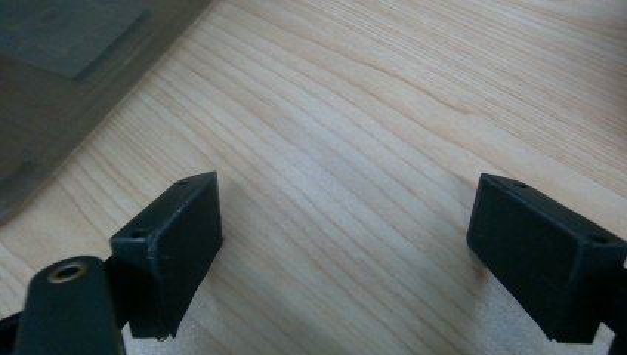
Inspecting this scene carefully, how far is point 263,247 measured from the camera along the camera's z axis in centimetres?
10.1

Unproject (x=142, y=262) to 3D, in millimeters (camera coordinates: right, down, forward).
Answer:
(-32, 16, 61)

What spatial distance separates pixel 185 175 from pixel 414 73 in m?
0.100

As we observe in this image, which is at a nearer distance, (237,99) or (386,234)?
(386,234)

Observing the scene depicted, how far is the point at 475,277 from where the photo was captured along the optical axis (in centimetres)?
9.6

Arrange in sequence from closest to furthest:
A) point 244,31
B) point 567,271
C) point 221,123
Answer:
point 567,271 → point 221,123 → point 244,31

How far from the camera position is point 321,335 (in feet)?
0.292

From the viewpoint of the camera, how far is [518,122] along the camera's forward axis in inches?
4.83

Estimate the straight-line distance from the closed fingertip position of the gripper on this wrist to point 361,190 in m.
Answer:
0.008

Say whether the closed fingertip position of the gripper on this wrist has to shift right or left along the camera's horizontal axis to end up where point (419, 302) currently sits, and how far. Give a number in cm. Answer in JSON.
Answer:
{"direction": "right", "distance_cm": 2.2}

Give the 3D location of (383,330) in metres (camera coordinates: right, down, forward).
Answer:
(0.020, 0.043, 0.089)

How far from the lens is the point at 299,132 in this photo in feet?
0.397

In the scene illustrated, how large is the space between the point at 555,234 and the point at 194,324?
0.300 feet

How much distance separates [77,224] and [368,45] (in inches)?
5.19

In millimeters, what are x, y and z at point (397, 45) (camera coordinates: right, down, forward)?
(37, -59, 143)

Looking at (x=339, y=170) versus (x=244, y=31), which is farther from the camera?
(x=244, y=31)

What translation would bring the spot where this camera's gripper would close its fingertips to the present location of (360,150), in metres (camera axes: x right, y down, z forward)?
(0.008, -0.016, 0.005)

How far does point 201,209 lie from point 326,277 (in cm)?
4.2

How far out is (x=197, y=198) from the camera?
0.253 feet

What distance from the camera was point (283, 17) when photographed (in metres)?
0.152

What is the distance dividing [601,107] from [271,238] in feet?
0.450

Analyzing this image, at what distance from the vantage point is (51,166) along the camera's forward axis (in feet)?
0.374

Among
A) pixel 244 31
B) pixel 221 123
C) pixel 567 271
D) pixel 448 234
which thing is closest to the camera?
pixel 567 271

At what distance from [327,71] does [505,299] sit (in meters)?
0.103

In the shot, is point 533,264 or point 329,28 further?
point 329,28

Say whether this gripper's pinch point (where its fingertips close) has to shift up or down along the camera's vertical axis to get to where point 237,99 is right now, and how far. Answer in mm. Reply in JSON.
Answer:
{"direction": "up", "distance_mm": 37}

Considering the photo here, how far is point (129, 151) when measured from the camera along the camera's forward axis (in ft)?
0.386
